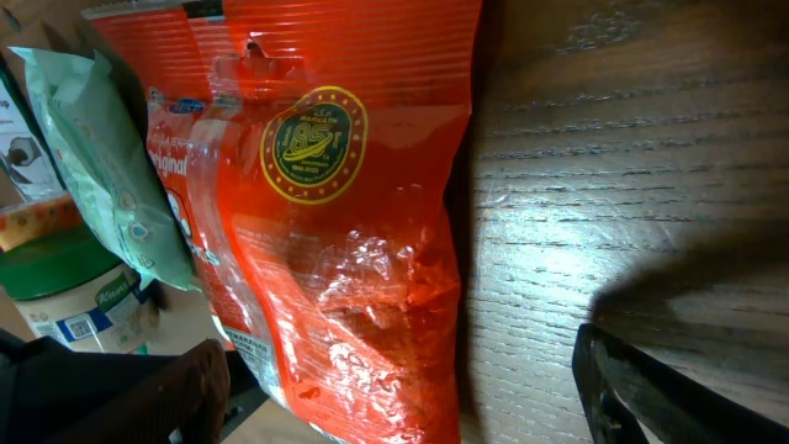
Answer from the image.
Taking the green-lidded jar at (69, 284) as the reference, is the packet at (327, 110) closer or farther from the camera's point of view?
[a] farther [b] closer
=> [b] closer
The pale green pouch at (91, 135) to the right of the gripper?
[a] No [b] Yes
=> [a] No
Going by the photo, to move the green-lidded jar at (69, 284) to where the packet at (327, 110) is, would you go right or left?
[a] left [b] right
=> [b] right
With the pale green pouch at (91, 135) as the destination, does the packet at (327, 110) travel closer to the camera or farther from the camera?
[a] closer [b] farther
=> [b] farther
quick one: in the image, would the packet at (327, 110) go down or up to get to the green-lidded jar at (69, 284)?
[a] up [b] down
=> [b] down
